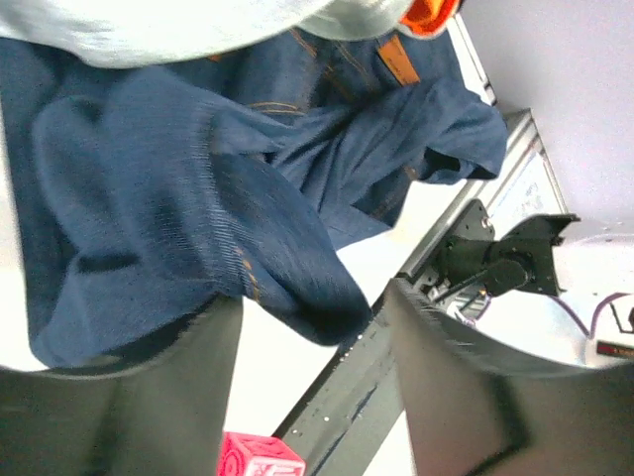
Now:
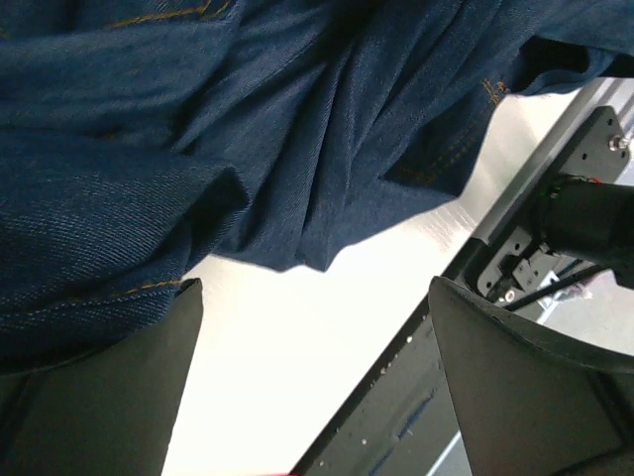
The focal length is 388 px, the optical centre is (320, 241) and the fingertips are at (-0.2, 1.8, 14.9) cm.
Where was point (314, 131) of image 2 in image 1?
[322, 172]
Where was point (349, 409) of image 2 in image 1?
[316, 387]
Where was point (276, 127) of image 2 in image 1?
[304, 168]
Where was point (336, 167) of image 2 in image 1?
[333, 190]
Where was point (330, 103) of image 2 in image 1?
[330, 160]
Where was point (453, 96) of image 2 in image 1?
[389, 169]
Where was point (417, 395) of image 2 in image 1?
[365, 385]
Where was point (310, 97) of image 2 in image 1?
[320, 156]
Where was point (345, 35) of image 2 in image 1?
[337, 129]
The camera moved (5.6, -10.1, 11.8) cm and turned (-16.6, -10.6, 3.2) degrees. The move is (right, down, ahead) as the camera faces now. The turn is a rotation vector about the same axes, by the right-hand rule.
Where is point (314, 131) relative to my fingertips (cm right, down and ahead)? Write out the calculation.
In image 1: (322, 172)
Lens distortion: small
With the camera's turn undone = (322, 172) rotated by (16.6, 10.6, -3.2) degrees = (391, 41)
Shift in y = 41 - 131 = -90 px
Pixels from centre = 41 - 241 = -200 px
Depth = (focal length × move down - pixels from centre × move ahead) / shift = (388 × (-10.1) - (-200) × 11.8) / (-90) = (-3918.8 - (-2360)) / (-90) = -1558.8 / (-90) = 17.3 cm
Right of the camera = (x - centre x) × depth / focal length = (314 - 320) × 17.3 / 388 = -0.3 cm
Down from the camera = (y - centre y) × depth / focal length = (131 - 241) × 17.3 / 388 = -4.9 cm
Offset = (right, down, depth) - fingertips = (-0.3, -4.9, 17.3) - (-0.2, 1.8, 14.9) = (-0.1, -6.7, 2.4) cm
Between the fingers? no
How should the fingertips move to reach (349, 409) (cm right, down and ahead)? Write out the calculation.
In image 1: (316, 387)
Lens distortion: small
With the camera's turn undone = (316, 387) rotated by (16.6, 10.6, -3.2) degrees = (392, 267)
Shift in y = 267 - 409 = -142 px
Pixels from centre = 267 - 241 = 26 px
Depth = (focal length × move down - pixels from centre × move ahead) / shift = (388 × (-10.1) - 26 × 11.8) / (-142) = (-3918.8 - 306.8) / (-142) = -4225.6 / (-142) = 29.8 cm
Right of the camera = (x - centre x) × depth / focal length = (349 - 320) × 29.8 / 388 = 2.2 cm
Down from the camera = (y - centre y) × depth / focal length = (409 - 241) × 29.8 / 388 = 12.9 cm
Offset = (right, down, depth) - fingertips = (2.2, 12.9, 29.8) - (-0.2, 1.8, 14.9) = (2.4, 11.1, 14.9) cm
Between the fingers? no
